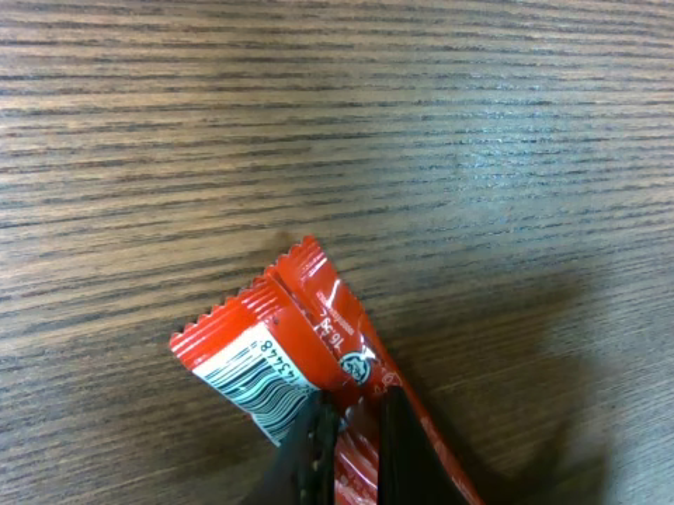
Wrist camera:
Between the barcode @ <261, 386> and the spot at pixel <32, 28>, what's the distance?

7.0 centimeters

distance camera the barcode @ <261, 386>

9.0 centimeters

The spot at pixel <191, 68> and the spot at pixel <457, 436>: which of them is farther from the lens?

The spot at pixel <457, 436>

